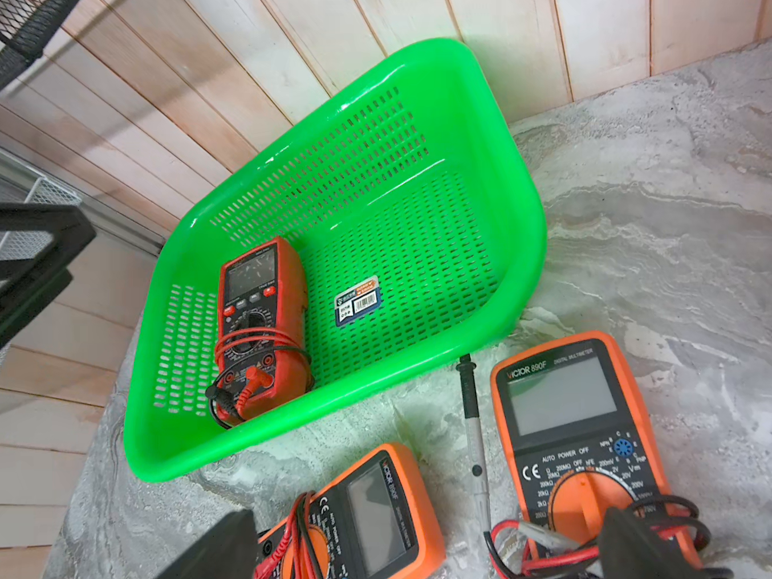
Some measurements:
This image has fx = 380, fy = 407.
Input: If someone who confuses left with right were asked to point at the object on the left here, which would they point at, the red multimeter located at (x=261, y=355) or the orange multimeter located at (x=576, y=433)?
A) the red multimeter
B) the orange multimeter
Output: B
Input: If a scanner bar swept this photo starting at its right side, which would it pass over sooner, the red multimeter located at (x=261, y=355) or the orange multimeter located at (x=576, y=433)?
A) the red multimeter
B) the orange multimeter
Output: B
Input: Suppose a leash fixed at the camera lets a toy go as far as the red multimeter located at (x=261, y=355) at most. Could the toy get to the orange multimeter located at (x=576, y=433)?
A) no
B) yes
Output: B
